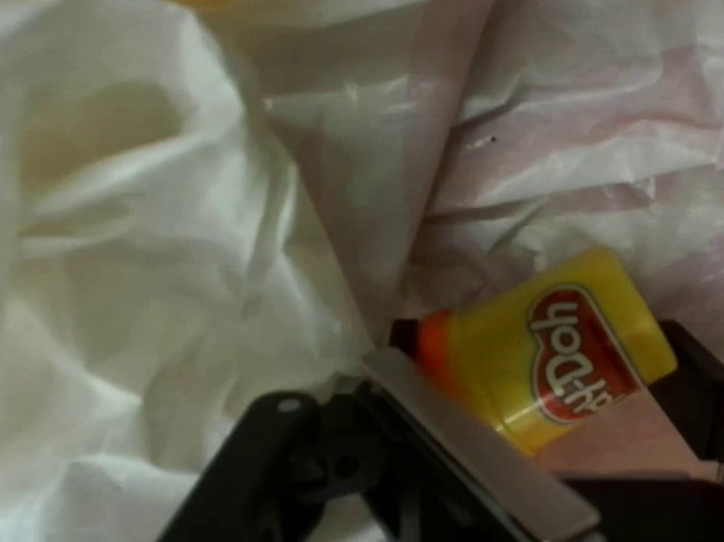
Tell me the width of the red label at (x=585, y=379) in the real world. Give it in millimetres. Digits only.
21
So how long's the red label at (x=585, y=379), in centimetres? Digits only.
3
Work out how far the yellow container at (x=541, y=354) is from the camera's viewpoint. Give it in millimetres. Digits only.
138
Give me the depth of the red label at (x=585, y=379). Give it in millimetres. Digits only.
136
